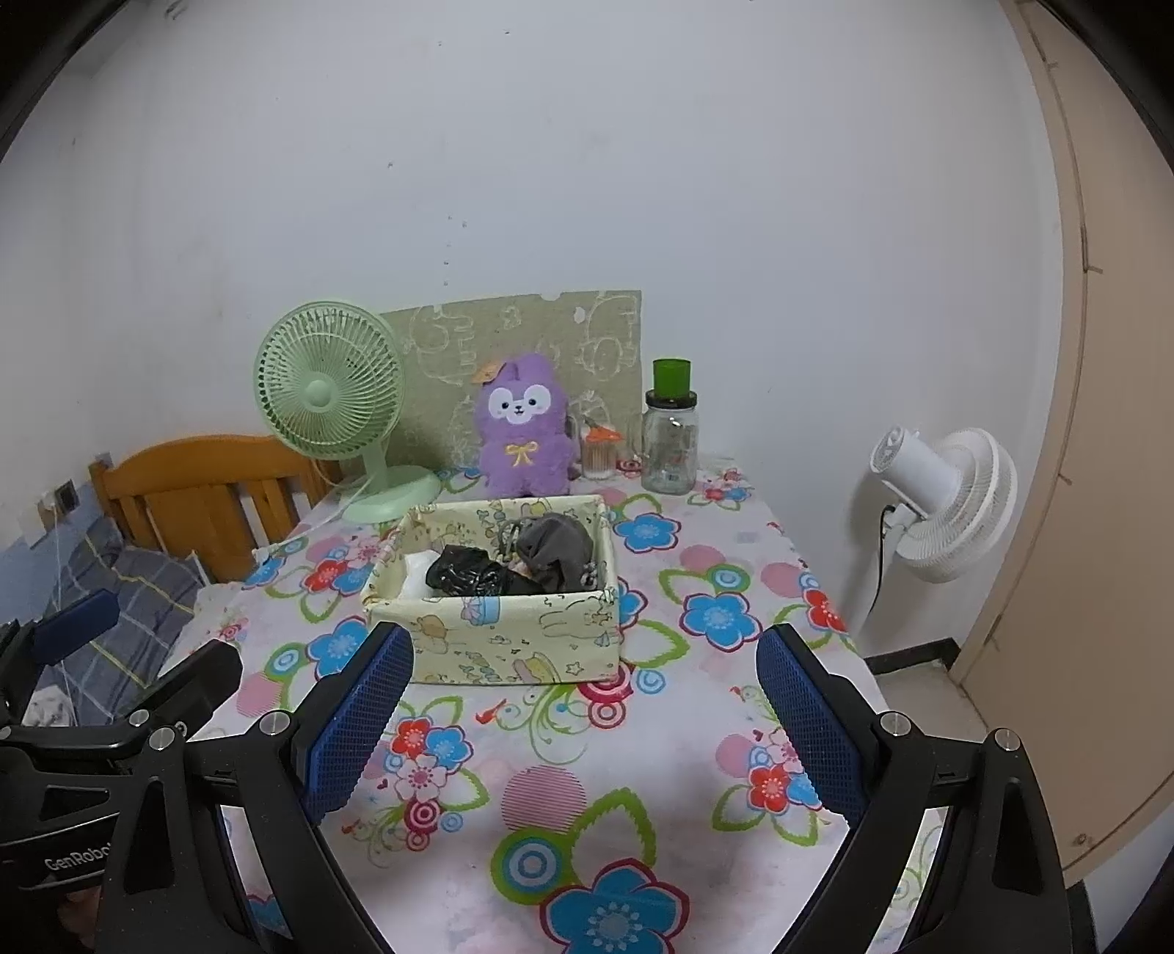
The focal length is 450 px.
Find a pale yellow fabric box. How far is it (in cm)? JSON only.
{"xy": [507, 639], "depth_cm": 31.8}
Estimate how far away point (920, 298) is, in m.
0.611
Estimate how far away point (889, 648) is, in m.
1.044
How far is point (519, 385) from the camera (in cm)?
64.6
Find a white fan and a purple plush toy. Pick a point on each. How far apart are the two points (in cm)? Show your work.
White fan: pixel (938, 499), depth ≈ 57.8 cm
Purple plush toy: pixel (522, 429), depth ≈ 62.2 cm
Gap across the image ≈ 68.0 cm
Depth gap = 62.2 - 57.8 = 4.4 cm
Distance = √(gap across the image² + depth gap²) = √(68.0² + 4.4²) = 68.1 cm
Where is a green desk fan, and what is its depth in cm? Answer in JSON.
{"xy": [329, 396], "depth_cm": 47.9}
